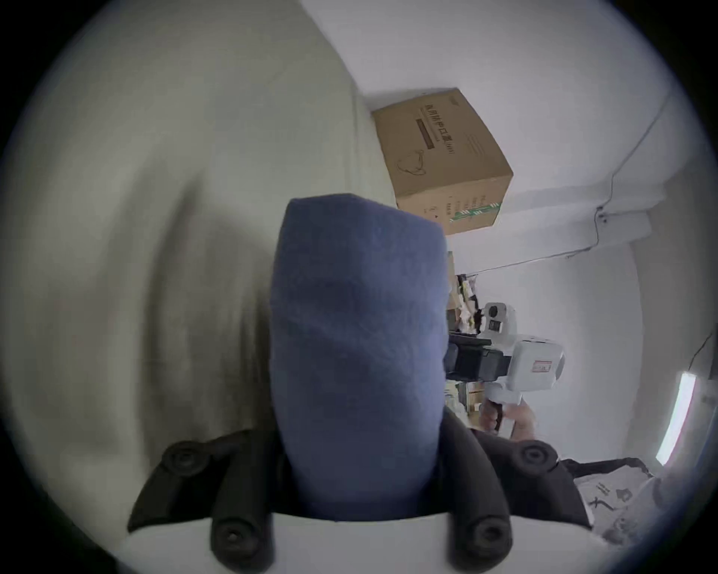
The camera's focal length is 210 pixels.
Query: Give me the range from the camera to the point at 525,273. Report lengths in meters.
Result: 2.604 meters
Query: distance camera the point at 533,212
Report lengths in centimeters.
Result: 191.7 centimeters
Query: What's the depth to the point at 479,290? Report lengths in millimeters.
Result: 2884 millimeters
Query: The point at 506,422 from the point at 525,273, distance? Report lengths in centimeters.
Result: 335.7 centimeters
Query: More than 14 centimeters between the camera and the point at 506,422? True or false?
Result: true
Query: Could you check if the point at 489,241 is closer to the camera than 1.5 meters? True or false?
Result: false
